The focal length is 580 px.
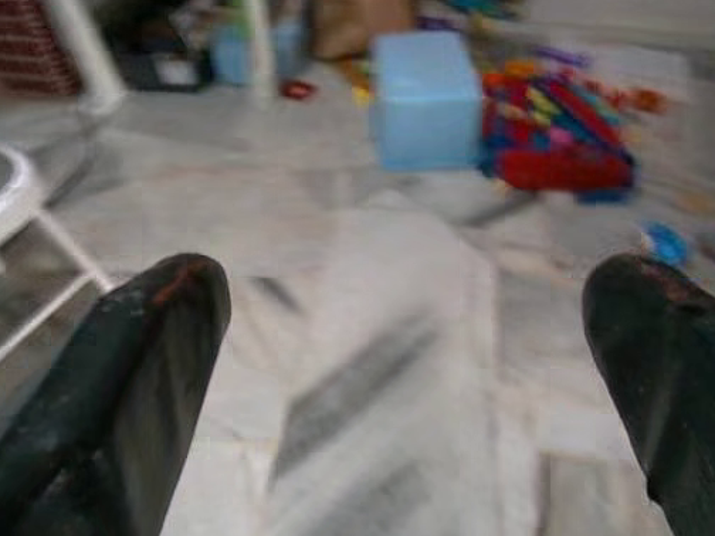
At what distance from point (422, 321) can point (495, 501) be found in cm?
31.1

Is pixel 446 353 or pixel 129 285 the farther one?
pixel 446 353

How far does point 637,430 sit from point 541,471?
0.81 m

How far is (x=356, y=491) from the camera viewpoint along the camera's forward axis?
81.3cm

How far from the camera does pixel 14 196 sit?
0.64 m

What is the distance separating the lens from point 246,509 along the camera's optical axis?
80.3cm

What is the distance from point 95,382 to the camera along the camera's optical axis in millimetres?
62

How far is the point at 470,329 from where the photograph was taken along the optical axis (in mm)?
975

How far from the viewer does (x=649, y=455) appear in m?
0.08

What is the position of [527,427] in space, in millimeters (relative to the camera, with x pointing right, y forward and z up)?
(253, 863, -238)

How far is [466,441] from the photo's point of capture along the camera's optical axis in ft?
2.80

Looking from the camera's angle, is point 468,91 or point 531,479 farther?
point 468,91

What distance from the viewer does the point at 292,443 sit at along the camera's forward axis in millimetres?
862

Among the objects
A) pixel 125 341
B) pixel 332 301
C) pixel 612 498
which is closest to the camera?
pixel 125 341

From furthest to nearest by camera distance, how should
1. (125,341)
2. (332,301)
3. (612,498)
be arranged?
(332,301) → (612,498) → (125,341)

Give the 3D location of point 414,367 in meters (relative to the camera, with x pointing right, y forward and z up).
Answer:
(0.092, 0.934, -0.161)

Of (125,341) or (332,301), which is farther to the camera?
(332,301)

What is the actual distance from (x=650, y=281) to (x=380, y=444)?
2.667 feet

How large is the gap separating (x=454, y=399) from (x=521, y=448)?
0.395 ft

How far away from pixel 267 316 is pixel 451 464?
39.4 centimetres

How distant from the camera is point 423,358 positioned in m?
0.94

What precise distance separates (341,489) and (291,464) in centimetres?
8.2

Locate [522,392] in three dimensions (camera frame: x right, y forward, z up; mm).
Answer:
(257, 899, -193)
